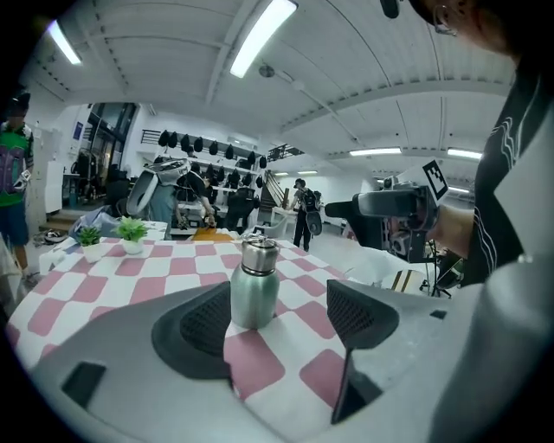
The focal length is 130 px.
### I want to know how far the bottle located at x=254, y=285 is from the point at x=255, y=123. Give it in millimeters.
That's roughly 3638 millimeters.

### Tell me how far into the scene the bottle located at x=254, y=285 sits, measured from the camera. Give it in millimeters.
Looks like 157 millimeters.

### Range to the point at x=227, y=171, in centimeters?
About 234.4 centimeters.

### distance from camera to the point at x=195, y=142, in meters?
The camera is 1.693 meters from the point at x=195, y=142.

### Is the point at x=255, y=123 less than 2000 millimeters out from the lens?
no

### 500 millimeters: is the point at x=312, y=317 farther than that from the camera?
no

